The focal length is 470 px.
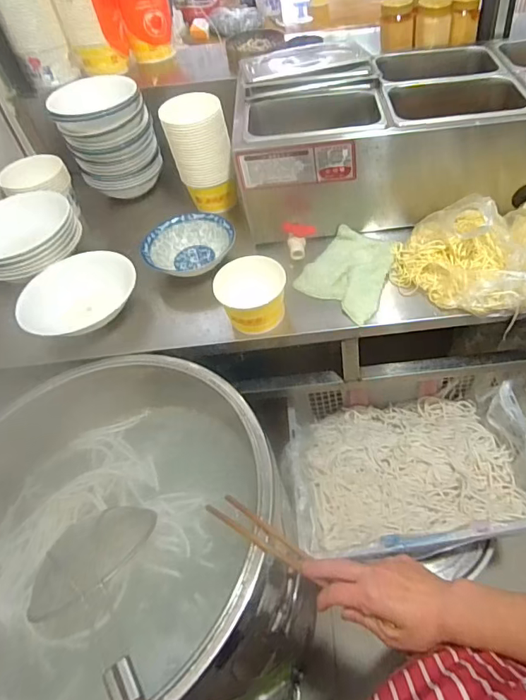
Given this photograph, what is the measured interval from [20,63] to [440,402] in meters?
1.27

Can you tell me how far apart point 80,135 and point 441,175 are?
0.75m

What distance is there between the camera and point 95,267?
898 millimetres

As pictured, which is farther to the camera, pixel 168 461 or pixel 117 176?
pixel 117 176

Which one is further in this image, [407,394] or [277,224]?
[407,394]

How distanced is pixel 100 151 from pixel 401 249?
0.67 meters

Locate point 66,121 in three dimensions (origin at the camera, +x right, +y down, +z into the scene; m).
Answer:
(-0.389, -0.463, 0.948)

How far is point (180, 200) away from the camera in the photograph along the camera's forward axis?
3.854 feet

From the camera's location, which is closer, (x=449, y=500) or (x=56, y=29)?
(x=449, y=500)

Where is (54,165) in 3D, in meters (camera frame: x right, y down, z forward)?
(-0.445, -0.407, 1.046)

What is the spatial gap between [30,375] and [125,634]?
49.1 centimetres

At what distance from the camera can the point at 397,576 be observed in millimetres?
499

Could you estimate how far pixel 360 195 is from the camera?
91.0 centimetres

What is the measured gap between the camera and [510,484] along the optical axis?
3.146 feet

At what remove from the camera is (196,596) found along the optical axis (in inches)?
29.39

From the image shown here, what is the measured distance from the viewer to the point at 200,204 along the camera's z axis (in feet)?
3.43

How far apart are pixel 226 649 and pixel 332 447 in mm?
508

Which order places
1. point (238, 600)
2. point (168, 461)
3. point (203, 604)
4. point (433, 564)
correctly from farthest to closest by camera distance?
point (433, 564)
point (168, 461)
point (203, 604)
point (238, 600)

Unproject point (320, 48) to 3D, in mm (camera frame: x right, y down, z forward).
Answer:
(122, -652, 928)

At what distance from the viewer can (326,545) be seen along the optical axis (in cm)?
96.7

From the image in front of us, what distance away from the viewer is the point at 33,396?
0.86 meters

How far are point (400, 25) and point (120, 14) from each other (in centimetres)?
65.2

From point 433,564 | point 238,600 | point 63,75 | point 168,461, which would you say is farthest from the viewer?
point 63,75
